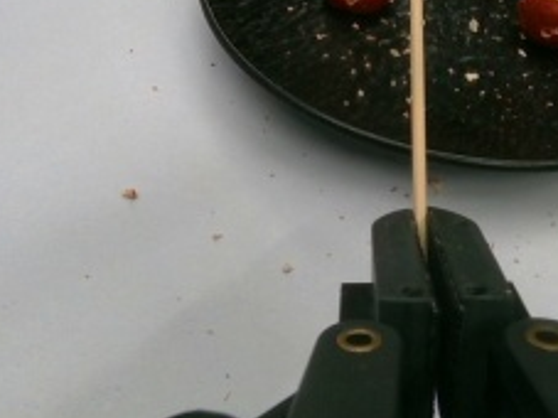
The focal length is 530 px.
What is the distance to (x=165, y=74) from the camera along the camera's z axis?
0.208 m

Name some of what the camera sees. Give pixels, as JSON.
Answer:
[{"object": "thin wooden skewer", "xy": [414, 77]}]

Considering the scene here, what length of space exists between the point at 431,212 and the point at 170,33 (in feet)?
0.513

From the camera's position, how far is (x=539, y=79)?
183 millimetres

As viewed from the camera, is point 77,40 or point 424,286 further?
point 77,40

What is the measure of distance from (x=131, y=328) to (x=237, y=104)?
88 mm

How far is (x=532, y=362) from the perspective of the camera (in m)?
0.061

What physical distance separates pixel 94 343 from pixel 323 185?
0.080m

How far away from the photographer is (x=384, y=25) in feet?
0.674

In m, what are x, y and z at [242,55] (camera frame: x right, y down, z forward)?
(-0.011, -0.049, 0.176)

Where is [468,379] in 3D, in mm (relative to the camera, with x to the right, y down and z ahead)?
(27, 25, 73)

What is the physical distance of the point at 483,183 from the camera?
0.171m

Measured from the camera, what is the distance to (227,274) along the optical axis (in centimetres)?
15.7

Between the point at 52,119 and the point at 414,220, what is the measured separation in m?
0.143

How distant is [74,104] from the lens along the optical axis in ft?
0.658

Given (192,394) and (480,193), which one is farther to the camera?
(480,193)

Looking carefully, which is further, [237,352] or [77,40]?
[77,40]

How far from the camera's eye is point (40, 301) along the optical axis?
15.7 cm
